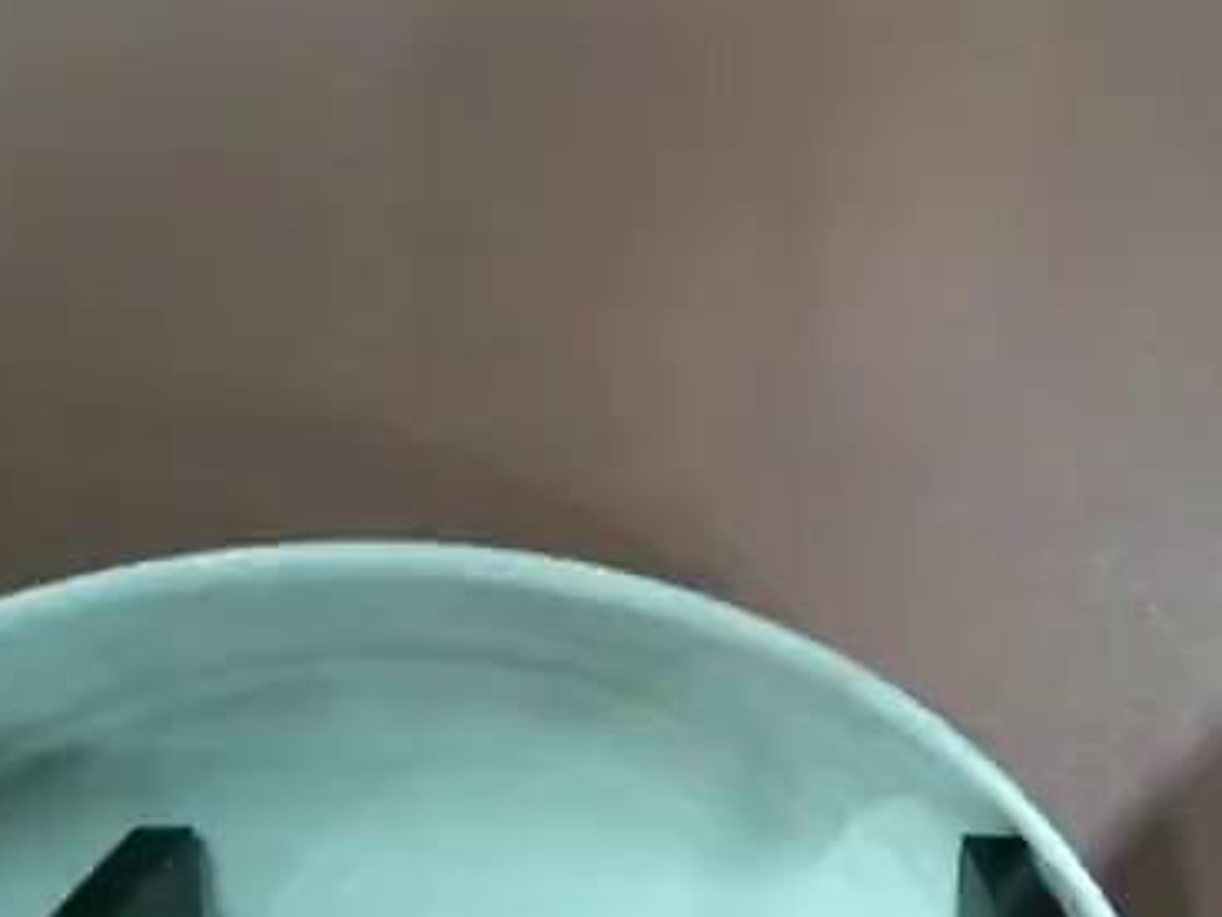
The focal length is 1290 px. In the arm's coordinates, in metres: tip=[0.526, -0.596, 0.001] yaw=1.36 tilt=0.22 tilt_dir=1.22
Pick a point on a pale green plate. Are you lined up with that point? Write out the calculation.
Pale green plate: at (420, 815)
Spot straight below the gripper: (588, 851)
Gap right in the picture ≈ -0.020 m
Gap up in the picture ≈ 0.009 m
Picture right, in the arm's axes = (cos(yaw), sin(yaw)) = (cos(1.36), sin(1.36)) = (0.209, 0.978)
Picture up, in the arm's axes = (-sin(yaw), cos(yaw)) = (-0.978, 0.209)
Move = gap right * picture right + gap up * picture up = -0.020 * (0.209, 0.978) + 0.009 * (-0.978, 0.209) = (-0.013, -0.018) m
New position = tip + move = (0.526, -0.596) + (-0.013, -0.018) = (0.513, -0.614) m
Length of the move = sqrt((-0.013)^2 + (-0.018)^2) = 0.022 m
Lined up (within 0.02 m)? 0.022 >= 0.02, so no
